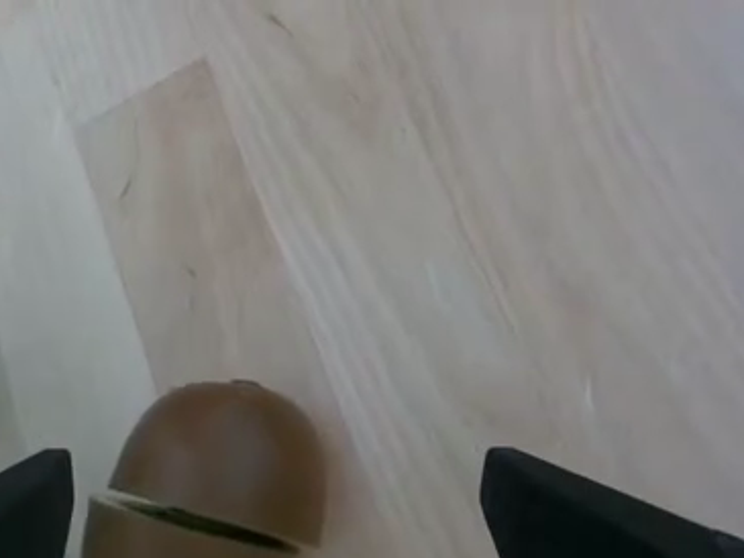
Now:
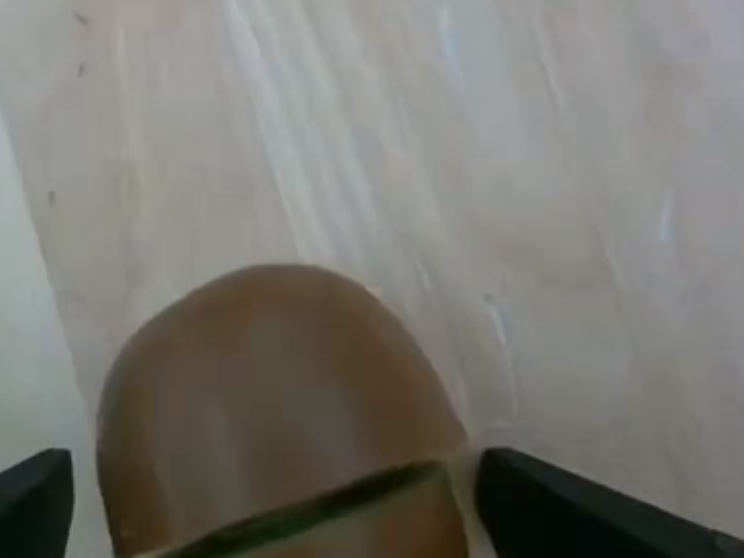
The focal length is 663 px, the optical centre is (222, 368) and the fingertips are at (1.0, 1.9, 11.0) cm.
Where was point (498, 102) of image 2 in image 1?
[472, 324]
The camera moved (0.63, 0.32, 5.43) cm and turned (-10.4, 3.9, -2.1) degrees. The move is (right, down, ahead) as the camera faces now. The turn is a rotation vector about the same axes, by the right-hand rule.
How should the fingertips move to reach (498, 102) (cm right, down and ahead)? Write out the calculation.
Same point in image 1: (472, 324)
Lens distortion: small
Corrected for the turn = (472, 324) rotated by (10.4, -3.9, 2.1) degrees = (431, 211)
Shift in y = 211 − 102 = 109 px
Pixels from centre = 211 − 368 = -157 px
Depth = (focal length × move down − pixels from centre × move ahead) / shift = (663 × 0.32 − (-157) × 5.43) / 109 = (212.16 − (-852.51)) / 109 = 1064.67 / 109 = 9.8 cm
Right of the camera = (x − centre x) × depth / focal length = (498 − 222) × 9.8 / 663 = 4.1 cm
Down from the camera = (y − centre y) × depth / focal length = (102 − 368) × 9.8 / 663 = -3.9 cm
Offset = (right, down, depth) − fingertips = (4.1, -3.9, 9.8) − (1.0, 1.9, 11.0) = (3.1, -5.8, -1.2) cm
Between the fingers? no
